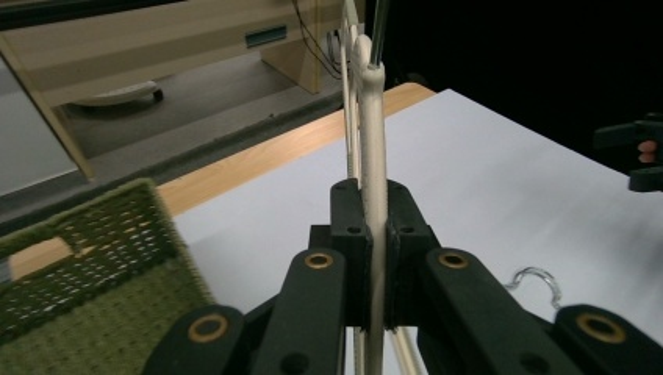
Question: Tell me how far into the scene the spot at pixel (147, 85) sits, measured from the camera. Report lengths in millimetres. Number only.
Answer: 1704

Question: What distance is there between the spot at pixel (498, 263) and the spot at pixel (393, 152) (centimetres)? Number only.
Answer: 24.1

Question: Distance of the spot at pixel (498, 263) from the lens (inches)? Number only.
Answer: 16.7

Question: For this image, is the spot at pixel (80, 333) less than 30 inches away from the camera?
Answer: yes

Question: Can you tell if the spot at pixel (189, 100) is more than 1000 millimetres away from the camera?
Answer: yes

